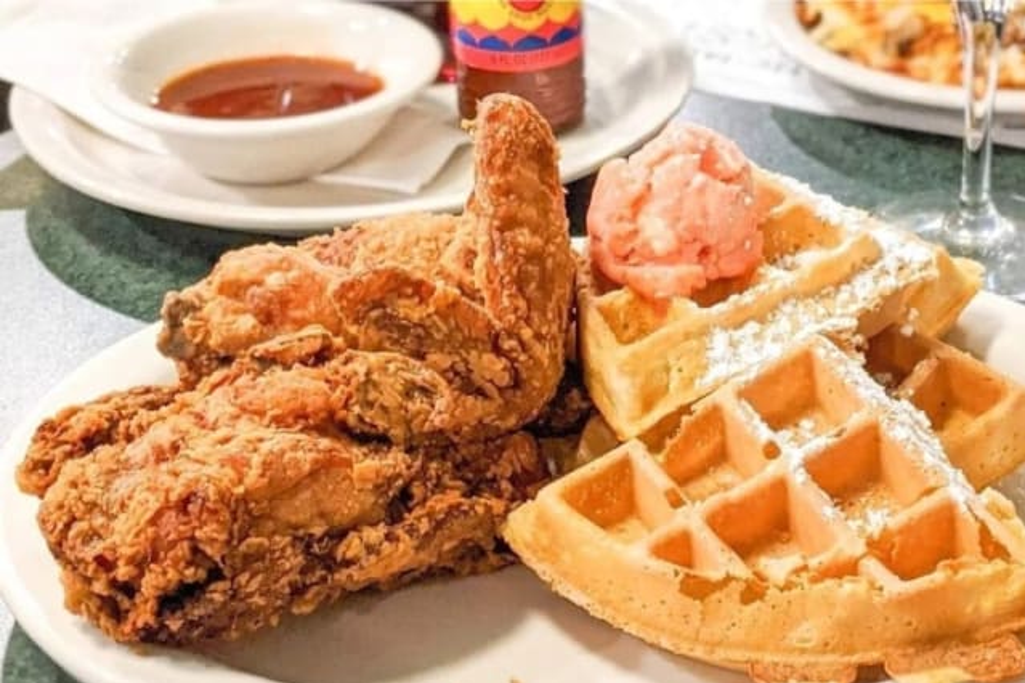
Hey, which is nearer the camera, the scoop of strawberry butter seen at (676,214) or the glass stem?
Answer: scoop of strawberry butter
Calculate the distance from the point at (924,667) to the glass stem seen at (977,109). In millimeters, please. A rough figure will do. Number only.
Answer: 278
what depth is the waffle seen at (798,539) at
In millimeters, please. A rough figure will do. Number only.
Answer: 550
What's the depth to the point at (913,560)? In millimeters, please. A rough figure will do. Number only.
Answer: 536
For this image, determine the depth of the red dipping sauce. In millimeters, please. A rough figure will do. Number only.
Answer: 816
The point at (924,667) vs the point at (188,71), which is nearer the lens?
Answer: point at (924,667)
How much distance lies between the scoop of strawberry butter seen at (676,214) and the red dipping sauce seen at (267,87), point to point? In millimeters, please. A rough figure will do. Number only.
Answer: 279
